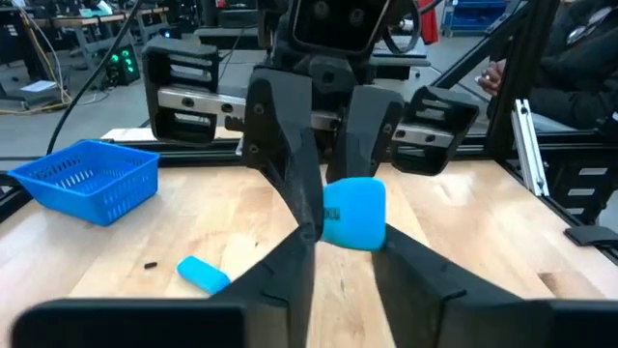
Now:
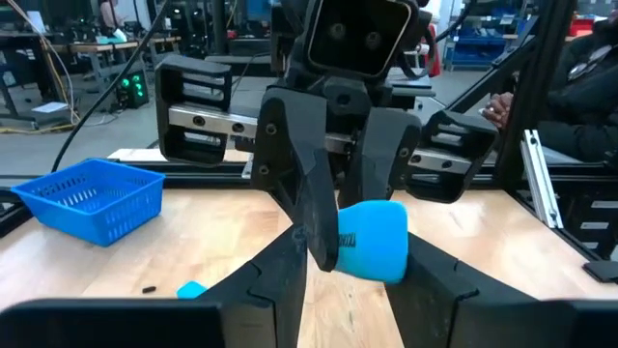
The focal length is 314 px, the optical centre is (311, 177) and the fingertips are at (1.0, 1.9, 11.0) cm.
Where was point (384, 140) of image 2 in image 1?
[367, 117]
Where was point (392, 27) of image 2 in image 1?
[375, 3]
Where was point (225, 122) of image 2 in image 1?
[214, 103]
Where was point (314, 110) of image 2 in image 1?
[299, 90]
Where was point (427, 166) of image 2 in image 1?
[411, 141]
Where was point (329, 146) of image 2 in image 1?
[316, 124]
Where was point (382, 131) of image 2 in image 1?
[365, 109]
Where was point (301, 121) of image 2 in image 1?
[287, 101]
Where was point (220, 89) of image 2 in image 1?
[208, 70]
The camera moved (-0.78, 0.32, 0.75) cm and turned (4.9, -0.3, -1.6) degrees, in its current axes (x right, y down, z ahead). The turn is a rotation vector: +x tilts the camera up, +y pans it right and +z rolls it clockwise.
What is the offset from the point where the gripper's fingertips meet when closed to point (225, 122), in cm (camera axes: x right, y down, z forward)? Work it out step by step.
Match in image 1: (214, 103)
Lens distortion: small
With the camera's turn undone = (214, 103) rotated by (-4.9, 0.3, 1.6) degrees = (219, 128)
Parallax in x = 219 − 225 = -6 px, too small to triangulate
Depth ≈ 15.5 cm
Right of the camera = (x − centre x) × depth / focal length = (225 − 311) × 15.5 / 314 = -4.2 cm
Down from the camera = (y − centre y) × depth / focal length = (122 − 177) × 15.5 / 314 = -2.7 cm
Offset = (right, down, depth) − fingertips = (-4.2, -2.7, 15.5) − (1.0, 1.9, 11.0) = (-5.2, -4.6, 4.5) cm
Between the fingers? no
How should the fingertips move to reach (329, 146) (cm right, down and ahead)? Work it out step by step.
Match in image 1: (316, 124)
Lens distortion: small, but there's too little parallax to triangulate reliably
Depth ≈ 16.4 cm
Right of the camera = (x − centre x) × depth / focal length = (329 − 311) × 16.4 / 314 = 0.9 cm
Down from the camera = (y − centre y) × depth / focal length = (146 − 177) × 16.4 / 314 = -1.6 cm
Offset = (right, down, depth) − fingertips = (0.9, -1.6, 16.4) − (1.0, 1.9, 11.0) = (-0.1, -3.5, 5.4) cm
Between the fingers? no
